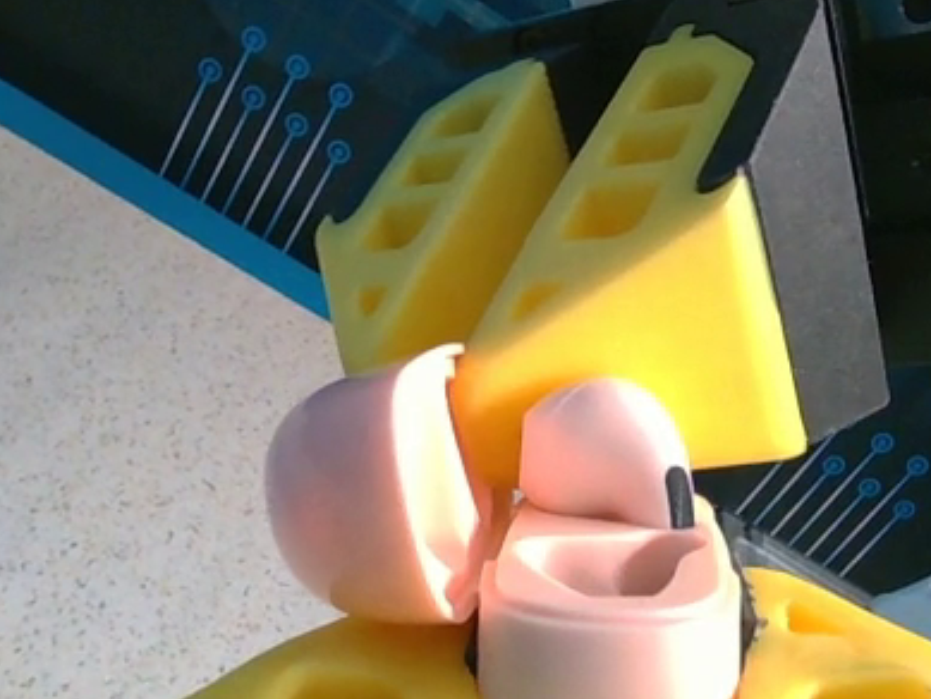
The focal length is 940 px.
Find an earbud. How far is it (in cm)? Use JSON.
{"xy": [594, 448], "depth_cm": 8.5}
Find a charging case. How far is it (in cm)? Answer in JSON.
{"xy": [611, 673], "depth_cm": 6.2}
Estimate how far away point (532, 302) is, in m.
0.098
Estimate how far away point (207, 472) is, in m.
0.497
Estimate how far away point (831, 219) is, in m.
0.117
